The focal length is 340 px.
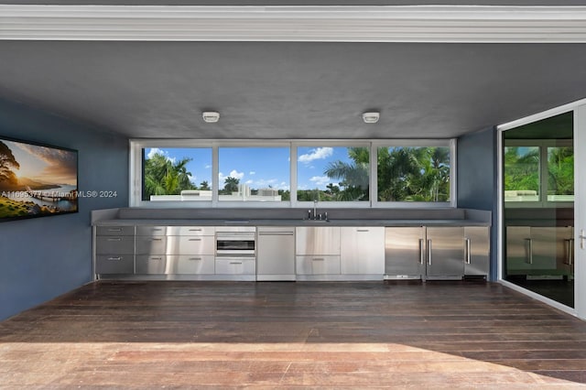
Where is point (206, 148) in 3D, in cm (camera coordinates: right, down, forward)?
(-150, -80, 582)

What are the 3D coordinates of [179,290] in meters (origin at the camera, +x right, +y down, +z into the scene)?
(-1.50, 1.27, 4.45)

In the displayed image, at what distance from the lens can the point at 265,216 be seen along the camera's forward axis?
18.5ft

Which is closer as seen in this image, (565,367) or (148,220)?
(565,367)

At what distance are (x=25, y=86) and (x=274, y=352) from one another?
3131 mm

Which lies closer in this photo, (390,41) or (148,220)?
(390,41)

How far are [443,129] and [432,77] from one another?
2473mm

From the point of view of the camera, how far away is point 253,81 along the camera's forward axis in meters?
2.81

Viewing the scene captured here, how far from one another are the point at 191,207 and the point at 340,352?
388 centimetres

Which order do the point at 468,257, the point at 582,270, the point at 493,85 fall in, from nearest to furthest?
the point at 493,85, the point at 582,270, the point at 468,257

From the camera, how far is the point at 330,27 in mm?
1862

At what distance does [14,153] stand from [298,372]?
345cm

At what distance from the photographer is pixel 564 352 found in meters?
2.68

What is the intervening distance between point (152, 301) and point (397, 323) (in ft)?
9.12

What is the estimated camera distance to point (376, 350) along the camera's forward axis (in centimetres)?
273

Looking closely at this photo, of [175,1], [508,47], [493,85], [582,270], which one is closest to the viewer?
[175,1]

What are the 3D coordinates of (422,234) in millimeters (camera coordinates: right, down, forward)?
(1911, 587, 4953)

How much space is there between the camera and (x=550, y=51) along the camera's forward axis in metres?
2.19

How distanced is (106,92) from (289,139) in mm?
3081

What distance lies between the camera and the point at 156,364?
250 cm

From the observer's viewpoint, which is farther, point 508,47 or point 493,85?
point 493,85

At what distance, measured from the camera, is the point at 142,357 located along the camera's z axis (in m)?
2.61

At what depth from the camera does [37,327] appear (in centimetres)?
318
